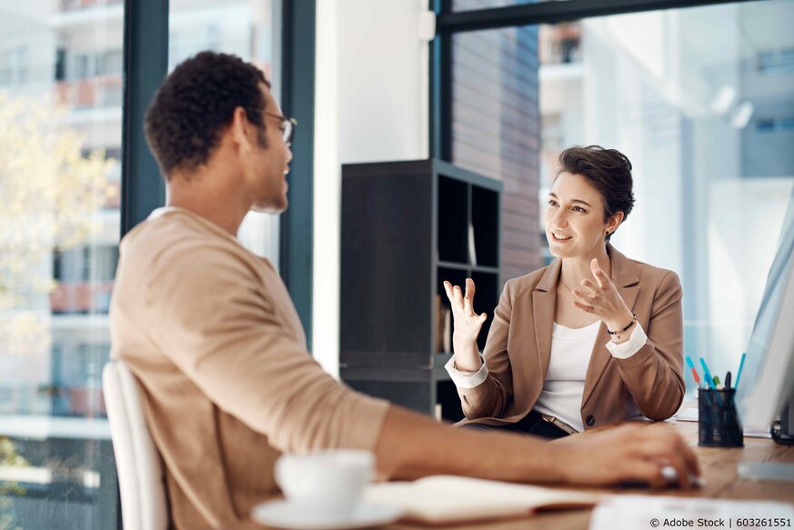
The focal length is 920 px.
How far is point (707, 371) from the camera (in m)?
1.781
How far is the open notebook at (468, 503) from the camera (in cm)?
103.0
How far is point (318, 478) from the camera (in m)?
0.855
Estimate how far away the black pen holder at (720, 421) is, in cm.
172.8
